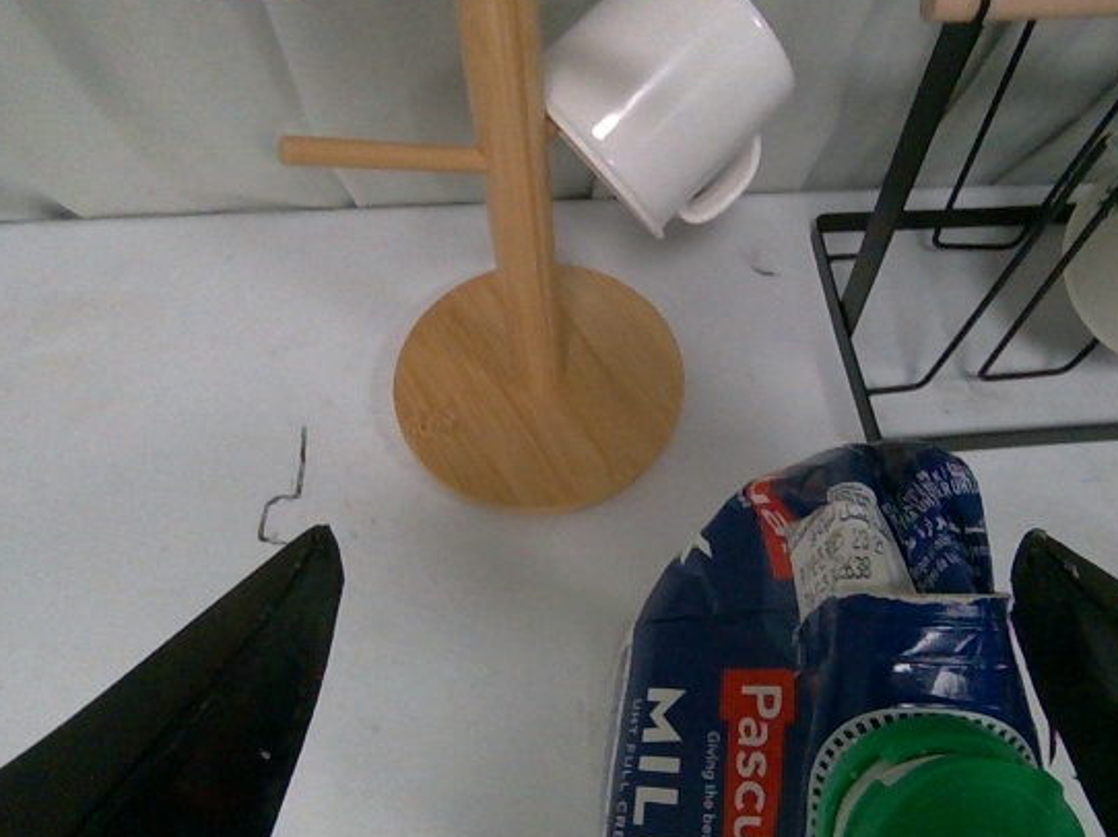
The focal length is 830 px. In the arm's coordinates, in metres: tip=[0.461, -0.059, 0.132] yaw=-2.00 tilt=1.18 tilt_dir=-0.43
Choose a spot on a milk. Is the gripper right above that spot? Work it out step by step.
Milk: pixel (834, 683)
Going straight down, the gripper lands at: (619, 736)
Offset right in the image ≈ 0.024 m
Offset up in the image ≈ -0.013 m (as if seen from straight overhead; perspective puts the point's pixel above the landing spot)
Image right, in the arm's axes = (cos(yaw), sin(yaw)) = (cos(-2.00), sin(-2.00)) = (-0.416, -0.909)
Image up, in the arm's axes = (-sin(yaw), cos(yaw)) = (0.909, -0.416)
Move = offset right × image right + offset up × image up = 0.024 × (-0.416, -0.909) + (-0.013) × (0.909, -0.416) = (-0.022, -0.016) m
New position = tip + move = (0.461, -0.059) + (-0.022, -0.016) = (0.439, -0.075) m
Length of the move = √((-0.022)² + (-0.016)²) = 0.027 m
Lined up (within 0.02 m)? 0.027 ≥ 0.02, so no
